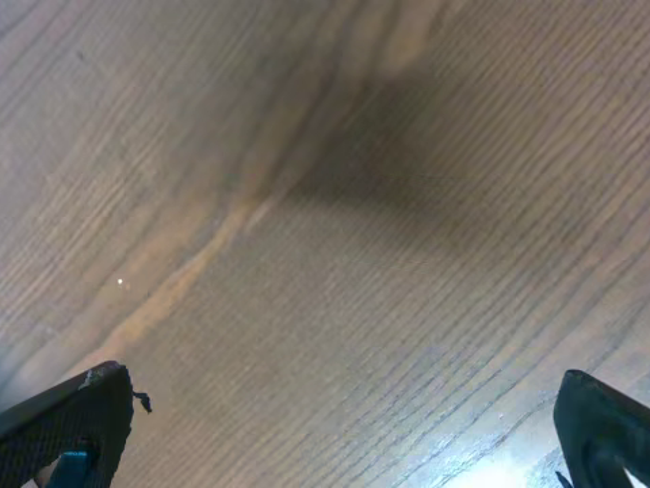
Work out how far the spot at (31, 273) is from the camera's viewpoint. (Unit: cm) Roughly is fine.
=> 30 centimetres
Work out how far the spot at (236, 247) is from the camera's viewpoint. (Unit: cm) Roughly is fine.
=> 25 centimetres
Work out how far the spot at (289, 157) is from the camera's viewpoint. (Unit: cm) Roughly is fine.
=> 25 centimetres
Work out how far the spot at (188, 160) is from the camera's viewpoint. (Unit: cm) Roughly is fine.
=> 27 centimetres
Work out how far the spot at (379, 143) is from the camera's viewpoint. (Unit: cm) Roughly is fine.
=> 23 centimetres
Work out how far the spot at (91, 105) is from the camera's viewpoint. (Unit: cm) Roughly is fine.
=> 29 centimetres
